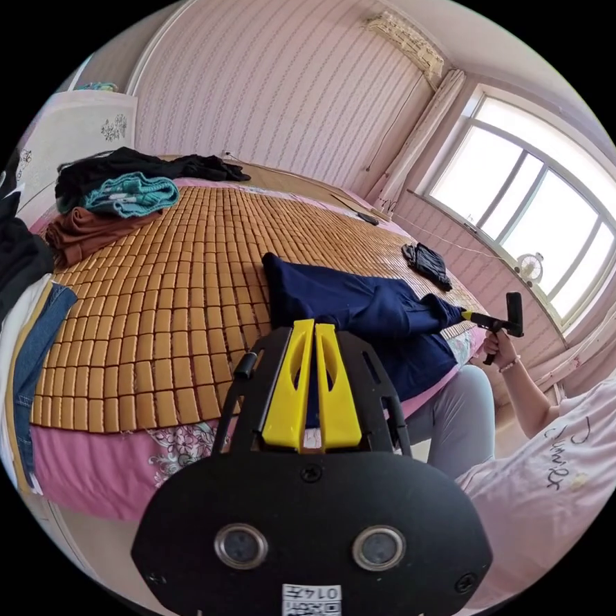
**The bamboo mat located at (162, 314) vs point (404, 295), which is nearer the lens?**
bamboo mat located at (162, 314)

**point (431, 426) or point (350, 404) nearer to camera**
point (350, 404)

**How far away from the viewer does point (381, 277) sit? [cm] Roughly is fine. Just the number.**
70

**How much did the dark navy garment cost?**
I can't tell what the navy garment cost from a photo.

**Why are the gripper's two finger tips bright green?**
They're yellow, not green.

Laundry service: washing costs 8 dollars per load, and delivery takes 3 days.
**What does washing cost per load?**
Washing costs 8 dollars per load.

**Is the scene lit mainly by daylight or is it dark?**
Bright daylight from the window.

